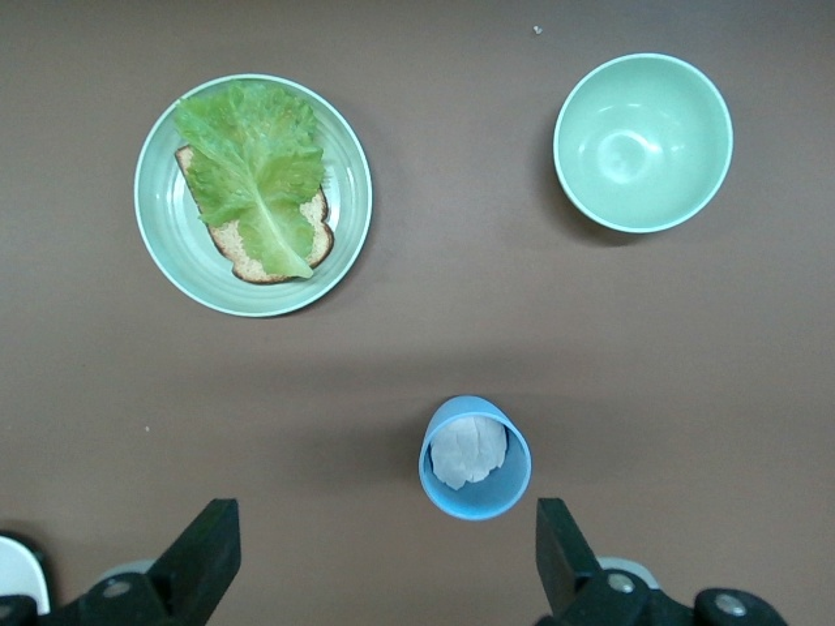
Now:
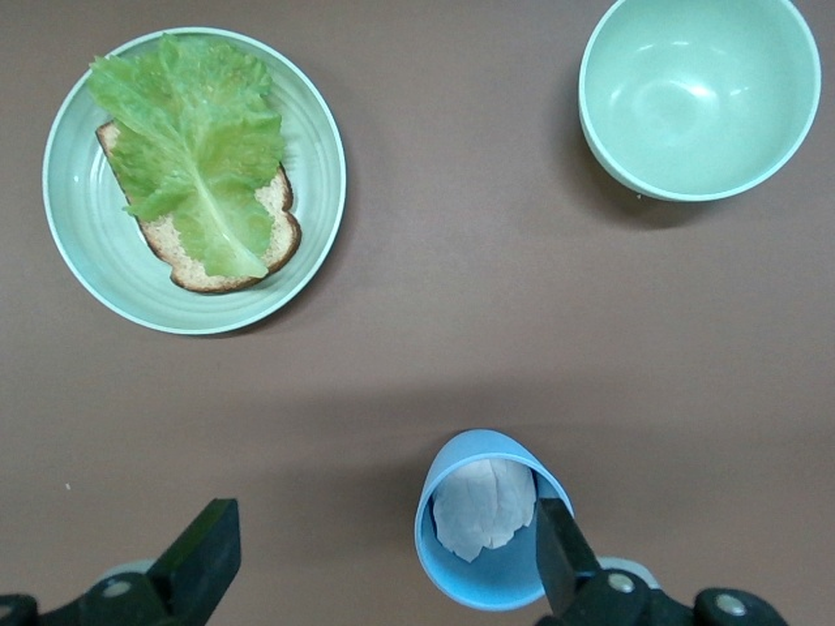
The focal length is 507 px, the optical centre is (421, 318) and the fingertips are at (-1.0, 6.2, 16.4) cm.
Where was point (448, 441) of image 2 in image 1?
[443, 403]
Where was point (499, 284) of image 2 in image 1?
[487, 284]
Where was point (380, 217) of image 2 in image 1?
[396, 228]
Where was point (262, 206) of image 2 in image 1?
[306, 218]
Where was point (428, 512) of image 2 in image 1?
[428, 455]
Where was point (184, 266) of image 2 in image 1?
[243, 262]
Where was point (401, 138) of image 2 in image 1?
[414, 166]
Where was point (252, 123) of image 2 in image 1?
[301, 155]
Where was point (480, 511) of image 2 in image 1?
[465, 455]
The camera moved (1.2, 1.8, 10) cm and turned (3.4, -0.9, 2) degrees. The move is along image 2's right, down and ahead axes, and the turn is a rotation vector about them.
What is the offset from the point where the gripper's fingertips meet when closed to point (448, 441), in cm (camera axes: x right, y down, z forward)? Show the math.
Same point in image 1: (443, 403)
Lens distortion: small
Corrected for the turn = (443, 403) rotated by (-3.4, 0.9, -2) degrees = (455, 433)
Shift in y = 433 - 441 = -8 px, too small to triangulate
Depth ≈ 34.9 cm
Right of the camera = (x - centre x) × depth / focal length = (448 - 421) × 34.9 / 507 = 1.9 cm
Down from the camera = (y - centre y) × depth / focal length = (441 - 318) × 34.9 / 507 = 8.5 cm
From the fingertips = (right, down, depth) - fingertips = (1.9, 8.5, 34.9) - (-1.0, 6.2, 16.4) = (2.9, 2.3, 18.5) cm
Between the fingers? no
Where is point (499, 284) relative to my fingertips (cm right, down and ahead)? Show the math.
Same point in image 1: (487, 284)
Lens distortion: small
Corrected for the turn = (487, 284) rotated by (-3.4, 0.9, -2) degrees = (494, 312)
Shift in y = 312 - 284 = 28 px
Pixels from centre = 312 - 318 = -6 px
Depth = (focal length × move down - pixels from centre × move ahead) / shift = (507 × 1.8 - (-6) × 10) / 28 = (912.6 - (-60)) / 28 = 972.6 / 28 = 34.7 cm
Right of the camera = (x - centre x) × depth / focal length = (499 - 421) × 34.7 / 507 = 5.3 cm
Down from the camera = (y - centre y) × depth / focal length = (284 - 318) × 34.7 / 507 = -2.3 cm
From the fingertips = (right, down, depth) - fingertips = (5.3, -2.3, 34.7) - (-1.0, 6.2, 16.4) = (6.3, -8.5, 18.3) cm
Between the fingers? no
